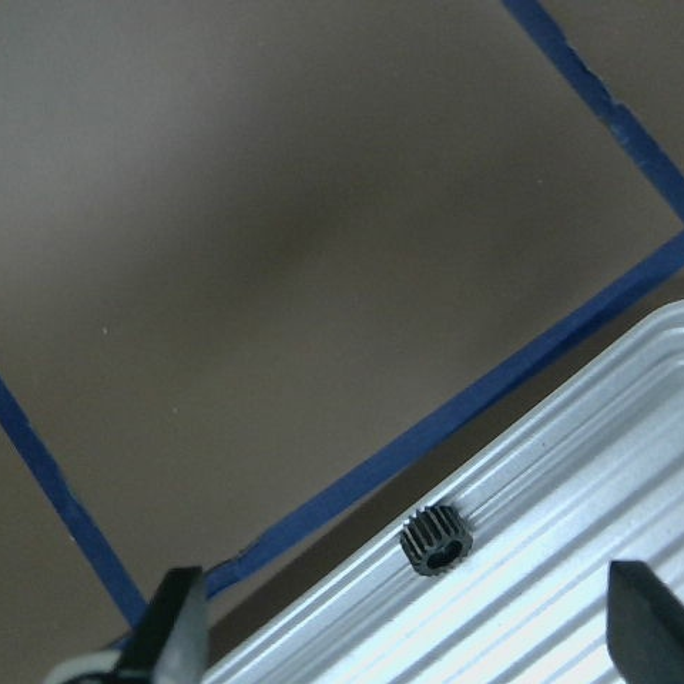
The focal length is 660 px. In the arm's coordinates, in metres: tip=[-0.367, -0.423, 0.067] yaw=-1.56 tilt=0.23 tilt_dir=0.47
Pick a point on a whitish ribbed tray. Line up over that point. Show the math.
Whitish ribbed tray: at (636, 470)
Spot straight below the gripper: (408, 536)
Offset right in the picture ≈ 0.076 m
Offset up in the picture ≈ 0.018 m
Picture right, in the arm's axes = (cos(yaw), sin(yaw)) = (cos(-1.56), sin(-1.56)) = (0.011, -1.000)
Picture up, in the arm's axes = (-sin(yaw), cos(yaw)) = (1.000, 0.011)
Move = offset right × picture right + offset up × picture up = 0.076 × (0.011, -1.000) + 0.018 × (1.000, 0.011) = (0.019, -0.076) m
Target = tip + move = (-0.367, -0.423) + (0.019, -0.076) = (-0.348, -0.499) m
Distance to move = √(0.019² + (-0.076)²) = 0.078 m
Lined up to begin with (within 0.02 m)? 0.078 ≥ 0.02, so no
